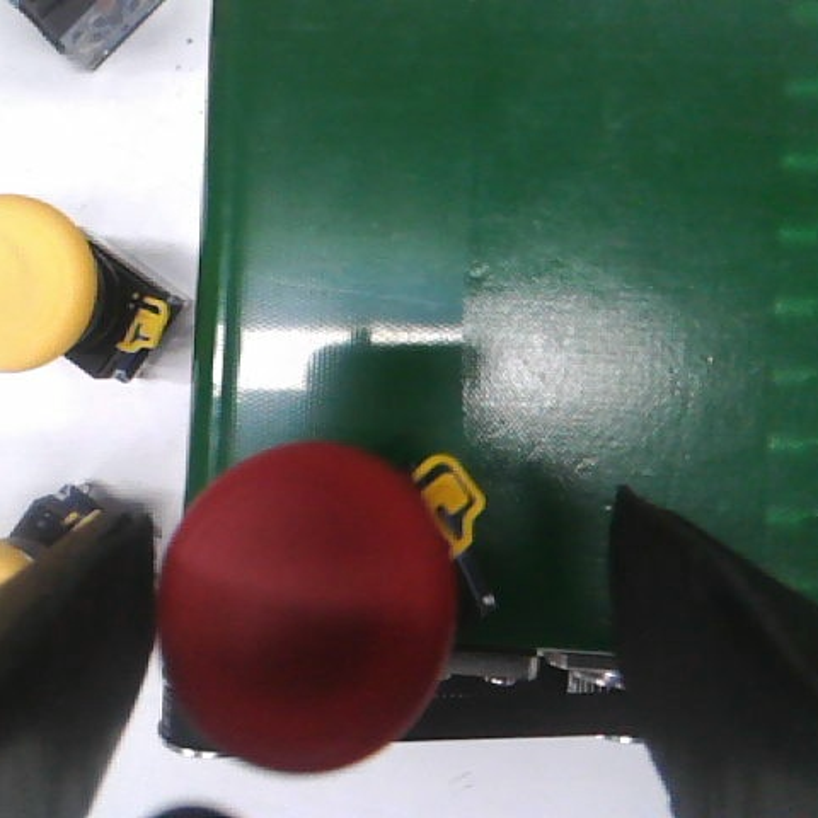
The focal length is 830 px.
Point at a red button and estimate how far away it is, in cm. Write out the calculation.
Location: (309, 580)
Endpoints: (307, 443), (307, 771)
Span in pixels = 771 - 443 = 328 px
Physical span ≈ 4.5 cm
Distance = focal length * physical span / span in pixels = 830 * 4.5 / 328 = 11.4 cm
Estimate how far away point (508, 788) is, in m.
0.248
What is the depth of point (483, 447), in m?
0.178
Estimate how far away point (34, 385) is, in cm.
25.5
